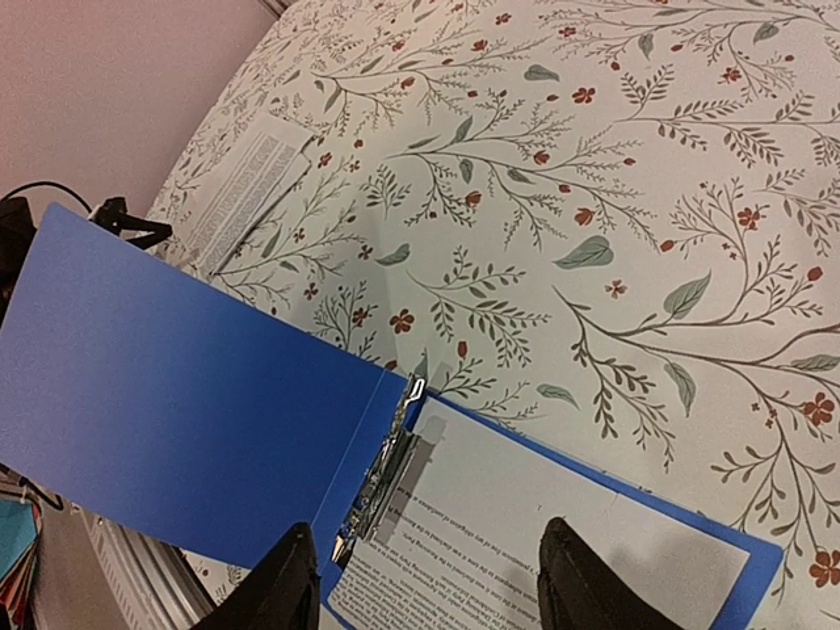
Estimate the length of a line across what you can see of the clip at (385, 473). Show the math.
Physical size ≈ 1.8 cm
Edge pixels: (371, 467), (400, 480)
Size in pixels = √((400 - 371)² + (480 - 467)²) = 32 px
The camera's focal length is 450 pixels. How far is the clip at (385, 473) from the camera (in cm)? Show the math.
Distance from the camera = focal length × physical size / size in pixels = 450 × 1.8 / 32 = 25.3 cm
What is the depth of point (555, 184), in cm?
26.2
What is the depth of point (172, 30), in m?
0.56
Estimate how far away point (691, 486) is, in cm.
17.1
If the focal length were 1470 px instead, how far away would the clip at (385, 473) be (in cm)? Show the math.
Distance from the camera = focal length × physical size / size in pixels = 1470 × 1.8 / 32 = 82.7 cm
